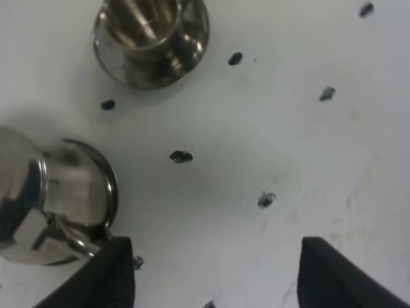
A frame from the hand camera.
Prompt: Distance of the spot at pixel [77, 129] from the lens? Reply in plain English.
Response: The z-distance from the camera to the spot at pixel [77, 129] is 31.4 centimeters.

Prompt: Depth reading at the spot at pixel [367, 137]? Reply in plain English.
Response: The spot at pixel [367, 137] lies at roughly 27.7 centimeters from the camera.

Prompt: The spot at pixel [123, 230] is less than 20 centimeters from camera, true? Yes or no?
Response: no

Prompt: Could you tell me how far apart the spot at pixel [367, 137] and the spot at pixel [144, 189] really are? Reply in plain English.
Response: The spot at pixel [367, 137] and the spot at pixel [144, 189] are 16.7 centimeters apart.

